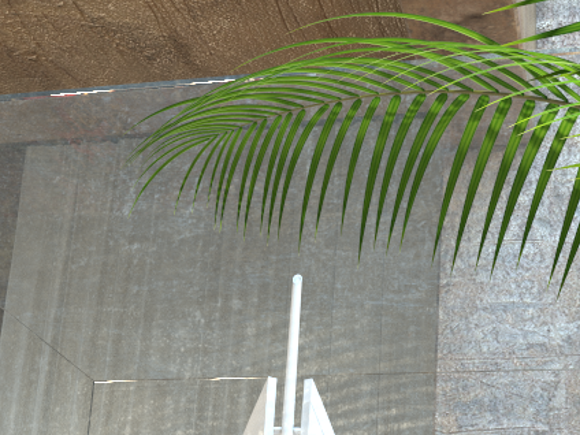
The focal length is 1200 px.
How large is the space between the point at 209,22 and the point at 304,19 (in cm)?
36

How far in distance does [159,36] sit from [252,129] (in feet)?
14.5

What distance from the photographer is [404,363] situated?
63.2m

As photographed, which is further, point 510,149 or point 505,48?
point 510,149

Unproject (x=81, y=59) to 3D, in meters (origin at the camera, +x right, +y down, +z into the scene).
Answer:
(-0.83, -0.61, 5.09)

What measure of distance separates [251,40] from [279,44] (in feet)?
0.37

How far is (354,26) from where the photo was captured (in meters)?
4.75

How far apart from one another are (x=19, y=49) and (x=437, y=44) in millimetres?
4768

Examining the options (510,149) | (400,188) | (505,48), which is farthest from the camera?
(400,188)

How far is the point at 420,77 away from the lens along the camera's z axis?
507 millimetres

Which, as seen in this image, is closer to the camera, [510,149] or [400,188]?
[510,149]

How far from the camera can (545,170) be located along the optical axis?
54 cm

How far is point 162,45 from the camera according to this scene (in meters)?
4.96

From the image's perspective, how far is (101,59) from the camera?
5.08 meters

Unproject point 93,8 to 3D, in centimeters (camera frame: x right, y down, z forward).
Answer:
(-73, -76, 479)

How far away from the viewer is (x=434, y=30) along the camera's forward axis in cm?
383

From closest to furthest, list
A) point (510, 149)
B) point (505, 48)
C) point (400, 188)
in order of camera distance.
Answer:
point (505, 48) → point (510, 149) → point (400, 188)

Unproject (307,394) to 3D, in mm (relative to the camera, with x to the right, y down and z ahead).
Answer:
(515, 5442, 37099)

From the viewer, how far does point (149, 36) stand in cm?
491

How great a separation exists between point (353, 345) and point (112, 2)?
6061cm

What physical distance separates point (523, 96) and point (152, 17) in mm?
4411

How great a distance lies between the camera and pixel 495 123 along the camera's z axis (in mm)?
522
